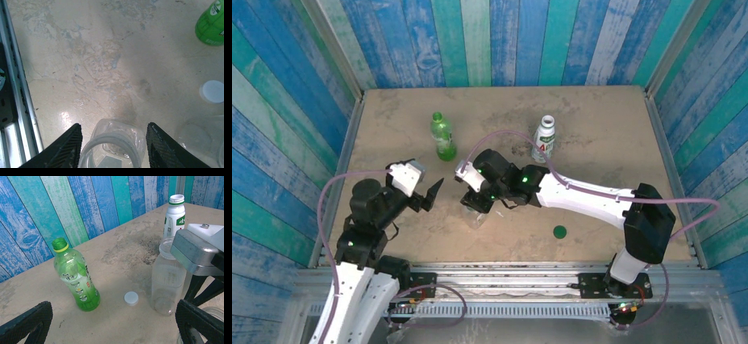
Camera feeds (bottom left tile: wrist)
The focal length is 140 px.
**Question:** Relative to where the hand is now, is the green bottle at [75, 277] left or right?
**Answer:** Should be left.

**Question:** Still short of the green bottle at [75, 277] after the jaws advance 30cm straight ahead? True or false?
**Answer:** false

